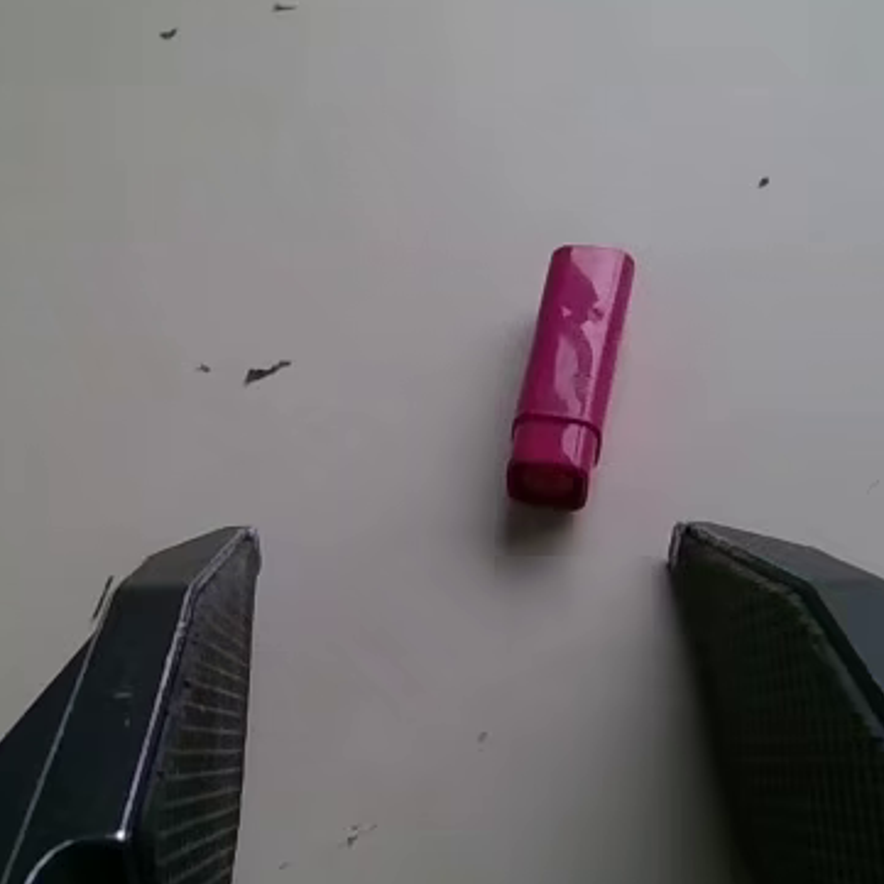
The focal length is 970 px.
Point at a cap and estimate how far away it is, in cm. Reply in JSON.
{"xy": [569, 375], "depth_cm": 10.3}
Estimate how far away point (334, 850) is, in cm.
9.5
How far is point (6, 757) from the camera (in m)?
0.065
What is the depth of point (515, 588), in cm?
10.7
